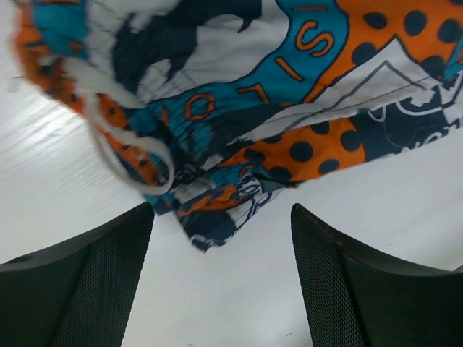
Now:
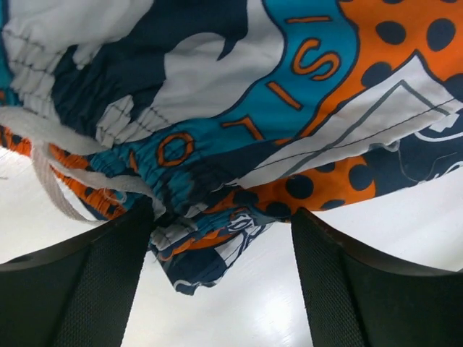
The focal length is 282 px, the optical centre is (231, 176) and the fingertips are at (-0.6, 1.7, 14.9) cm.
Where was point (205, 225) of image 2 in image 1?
[219, 177]
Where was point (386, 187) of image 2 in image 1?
[374, 152]
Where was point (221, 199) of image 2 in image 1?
[234, 153]
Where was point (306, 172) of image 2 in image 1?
[305, 133]
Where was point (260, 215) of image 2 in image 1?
[266, 175]
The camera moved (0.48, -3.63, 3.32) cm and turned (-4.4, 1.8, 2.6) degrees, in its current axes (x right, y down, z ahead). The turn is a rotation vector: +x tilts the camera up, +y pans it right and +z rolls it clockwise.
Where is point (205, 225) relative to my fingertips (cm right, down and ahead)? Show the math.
Same point in image 1: (219, 177)
Lens distortion: small
Without the rotation = (219, 177) rotated by (4.4, -1.8, -2.6) degrees = (210, 156)
Shift in y = 156 - 225 = -69 px
Pixels from centre = 156 - 176 = -20 px
Depth = (focal length * move down - pixels from centre * move ahead) / shift = (282 * (-3.63) - (-20) * 3.32) / (-69) = (-1023.66 - (-66.4)) / (-69) = -957.26 / (-69) = 13.9 cm
Right of the camera = (x - centre x) * depth / focal length = (205 - 231) * 13.9 / 282 = -1.3 cm
Down from the camera = (y - centre y) * depth / focal length = (225 - 176) * 13.9 / 282 = 2.4 cm
Offset = (right, down, depth) - fingertips = (-1.3, 2.4, 13.9) - (-0.6, 1.7, 14.9) = (-0.7, 0.7, -1.0) cm
Between the fingers? yes
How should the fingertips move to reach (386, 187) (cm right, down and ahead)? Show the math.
Same point in image 1: (374, 152)
Lens distortion: small
Without the rotation = (374, 152) rotated by (4.4, -1.8, -2.6) degrees = (363, 124)
Shift in y = 124 - 187 = -63 px
Pixels from centre = 124 - 176 = -52 px
Depth = (focal length * move down - pixels from centre * move ahead) / shift = (282 * (-3.63) - (-52) * 3.32) / (-63) = (-1023.66 - (-172.64)) / (-63) = -851.02 / (-63) = 13.5 cm
Right of the camera = (x - centre x) * depth / focal length = (386 - 231) * 13.5 / 282 = 7.4 cm
Down from the camera = (y - centre y) * depth / focal length = (187 - 176) * 13.5 / 282 = 0.5 cm
Offset = (right, down, depth) - fingertips = (7.4, 0.5, 13.5) - (-0.6, 1.7, 14.9) = (8.0, -1.2, -1.4) cm
Between the fingers? no
